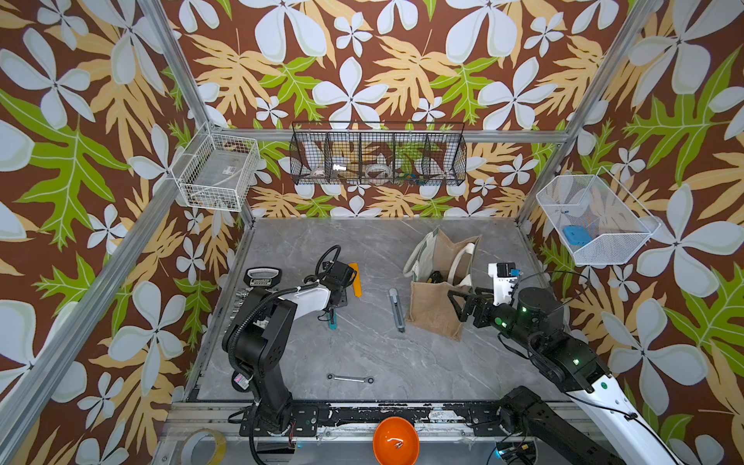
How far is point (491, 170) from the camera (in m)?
1.079
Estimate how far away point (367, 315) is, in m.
0.957
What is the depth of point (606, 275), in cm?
80.1
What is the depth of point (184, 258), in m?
0.833
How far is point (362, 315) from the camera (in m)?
0.952
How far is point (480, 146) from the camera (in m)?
0.995
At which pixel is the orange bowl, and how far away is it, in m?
(395, 441), 0.721 m
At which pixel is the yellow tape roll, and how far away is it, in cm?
(186, 448), 68.6 cm
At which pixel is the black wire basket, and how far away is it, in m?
(399, 154), 0.982 m
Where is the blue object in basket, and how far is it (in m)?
(576, 235), 0.824 m
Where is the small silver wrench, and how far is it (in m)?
(368, 379), 0.821 m
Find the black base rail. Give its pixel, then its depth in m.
(477, 419), 0.755 m
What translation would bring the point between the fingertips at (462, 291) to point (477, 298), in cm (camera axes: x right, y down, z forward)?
0.1, -0.1, -9.9
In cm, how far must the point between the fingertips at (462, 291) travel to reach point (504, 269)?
13.8
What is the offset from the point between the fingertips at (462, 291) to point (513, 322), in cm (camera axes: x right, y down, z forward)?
6.2, 4.3, -12.7
